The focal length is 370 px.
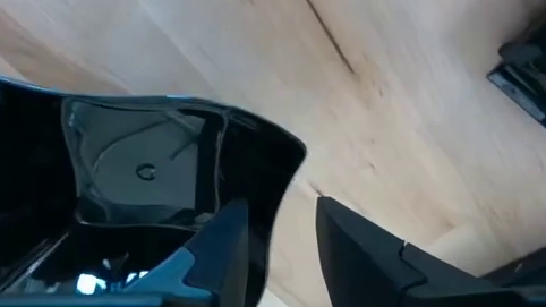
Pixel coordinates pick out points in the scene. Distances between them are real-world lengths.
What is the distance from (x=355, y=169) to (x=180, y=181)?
0.207ft

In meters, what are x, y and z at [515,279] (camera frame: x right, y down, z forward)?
(0.105, 0.055, 0.164)

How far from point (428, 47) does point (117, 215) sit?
0.366 feet

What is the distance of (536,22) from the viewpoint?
111mm

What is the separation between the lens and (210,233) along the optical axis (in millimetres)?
80

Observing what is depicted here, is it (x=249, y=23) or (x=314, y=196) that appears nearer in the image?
(x=249, y=23)

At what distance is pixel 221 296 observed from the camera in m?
0.06

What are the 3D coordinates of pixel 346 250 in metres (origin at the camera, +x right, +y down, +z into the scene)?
(0.016, 0.021, 0.082)

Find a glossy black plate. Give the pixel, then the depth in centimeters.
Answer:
(110,195), 11.4 centimeters

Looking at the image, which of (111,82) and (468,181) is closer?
(111,82)

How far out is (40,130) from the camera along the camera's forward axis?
0.332ft

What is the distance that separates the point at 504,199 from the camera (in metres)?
0.15

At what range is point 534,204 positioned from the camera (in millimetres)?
150

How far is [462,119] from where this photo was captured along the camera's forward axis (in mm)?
129

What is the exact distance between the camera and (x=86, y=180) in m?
0.11

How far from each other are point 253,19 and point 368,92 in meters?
0.04

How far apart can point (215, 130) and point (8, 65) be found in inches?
2.70

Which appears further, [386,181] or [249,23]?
[386,181]
